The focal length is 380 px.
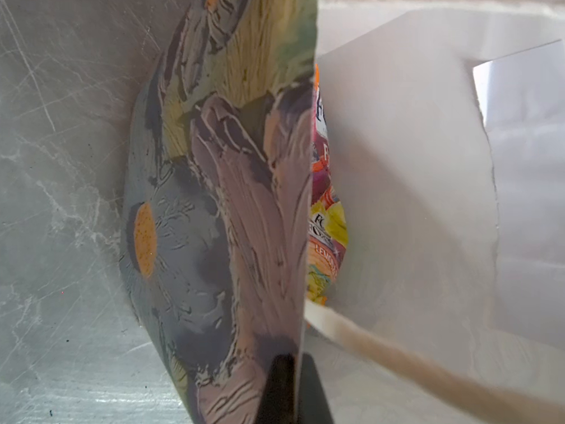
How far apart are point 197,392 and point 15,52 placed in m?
0.254

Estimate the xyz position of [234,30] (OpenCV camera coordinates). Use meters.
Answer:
(-0.014, -0.051, 0.107)

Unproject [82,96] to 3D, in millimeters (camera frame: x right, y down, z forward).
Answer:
(-151, -83, 283)

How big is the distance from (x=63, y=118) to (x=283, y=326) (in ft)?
0.855

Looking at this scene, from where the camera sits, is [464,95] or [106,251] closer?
[464,95]

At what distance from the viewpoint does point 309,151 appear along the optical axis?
0.082m

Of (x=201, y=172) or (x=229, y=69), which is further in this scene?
(x=201, y=172)

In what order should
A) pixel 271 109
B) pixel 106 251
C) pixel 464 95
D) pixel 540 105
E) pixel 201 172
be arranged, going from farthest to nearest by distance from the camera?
pixel 106 251, pixel 464 95, pixel 540 105, pixel 201 172, pixel 271 109

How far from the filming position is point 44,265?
28.1 centimetres

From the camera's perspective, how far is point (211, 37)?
0.399 ft

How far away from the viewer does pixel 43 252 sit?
28.0 cm

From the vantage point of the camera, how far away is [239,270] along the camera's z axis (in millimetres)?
118

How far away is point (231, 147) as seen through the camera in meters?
0.115

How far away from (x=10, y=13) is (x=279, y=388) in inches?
12.10

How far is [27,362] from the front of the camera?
281mm

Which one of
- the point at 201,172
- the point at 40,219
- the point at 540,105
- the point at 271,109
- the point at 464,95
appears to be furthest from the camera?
the point at 40,219

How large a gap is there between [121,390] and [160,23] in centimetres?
27.4

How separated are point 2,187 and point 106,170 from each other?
0.065 m

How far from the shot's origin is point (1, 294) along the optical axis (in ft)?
0.889

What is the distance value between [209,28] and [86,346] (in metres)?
0.258

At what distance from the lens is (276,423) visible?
0.252 ft

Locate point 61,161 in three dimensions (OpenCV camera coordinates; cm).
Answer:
(-16.1, -3.6, 28.0)

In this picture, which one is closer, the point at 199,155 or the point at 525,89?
the point at 199,155
